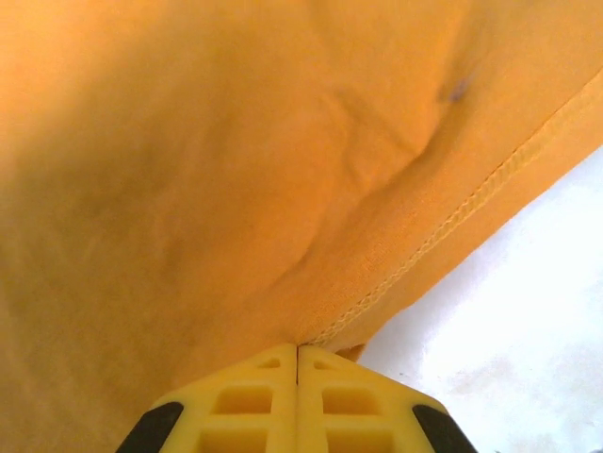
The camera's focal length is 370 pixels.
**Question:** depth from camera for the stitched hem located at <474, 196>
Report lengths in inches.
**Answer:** roughly 4.0 inches

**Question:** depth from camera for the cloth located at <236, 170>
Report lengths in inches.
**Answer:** roughly 4.7 inches

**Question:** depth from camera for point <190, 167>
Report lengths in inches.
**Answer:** roughly 4.8 inches

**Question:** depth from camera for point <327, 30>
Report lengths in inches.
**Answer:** roughly 4.5 inches

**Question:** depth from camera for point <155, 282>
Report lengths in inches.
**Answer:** roughly 4.8 inches

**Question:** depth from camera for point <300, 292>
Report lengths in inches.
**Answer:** roughly 4.5 inches

